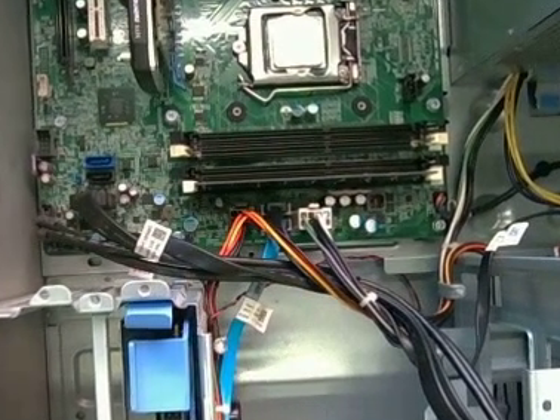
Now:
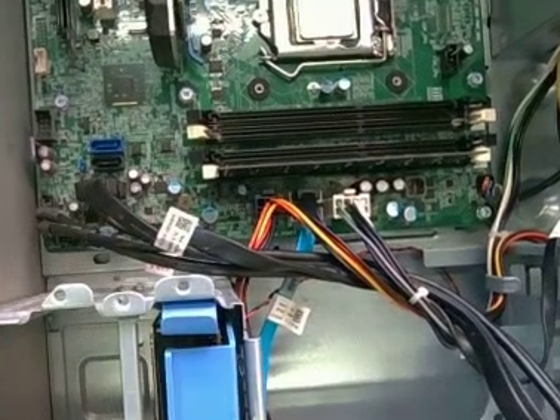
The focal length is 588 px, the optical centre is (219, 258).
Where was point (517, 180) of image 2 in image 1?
[470, 196]
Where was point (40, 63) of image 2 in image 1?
[42, 87]
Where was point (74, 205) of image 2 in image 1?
[70, 214]
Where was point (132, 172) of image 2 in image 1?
[122, 186]
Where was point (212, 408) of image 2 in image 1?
[167, 390]
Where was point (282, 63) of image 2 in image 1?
[257, 89]
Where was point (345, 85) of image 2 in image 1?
[314, 109]
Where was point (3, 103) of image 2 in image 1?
[7, 126]
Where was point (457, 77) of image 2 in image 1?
[416, 103]
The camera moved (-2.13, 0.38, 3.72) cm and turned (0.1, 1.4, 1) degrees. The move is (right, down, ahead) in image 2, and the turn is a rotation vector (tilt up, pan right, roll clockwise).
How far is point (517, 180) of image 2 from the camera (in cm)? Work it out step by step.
In image 1: (470, 196)
Lens distortion: small
With the camera's turn undone = (470, 196) rotated by (-0.1, -1.4, -1) degrees = (452, 193)
Shift in x = 452 − 517 = -65 px
Pixels from centre = 452 − 219 = 233 px
Depth = (focal length × move right − pixels from centre × move ahead) ÷ shift = (588 × (-2.13) − 233 × 3.72) ÷ (-65) = (-1252.44 − 866.76) ÷ (-65) = -2119.2 ÷ (-65) = 32.6 cm
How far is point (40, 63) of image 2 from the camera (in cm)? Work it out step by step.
In image 1: (42, 87)
Lens distortion: small
With the camera's turn undone = (42, 87) rotated by (-0.1, -1.4, -1) degrees = (23, 90)
Shift in y = 90 − 63 = 27 px
Pixels from centre = 90 − 258 = -168 px
Depth = (focal length × move down − pixels from centre × move ahead) ÷ shift = (588 × 0.38 − (-168) × 3.72) ÷ 27 = (223.44 − (-624.96)) ÷ 27 = 848.4 ÷ 27 = 31.4 cm
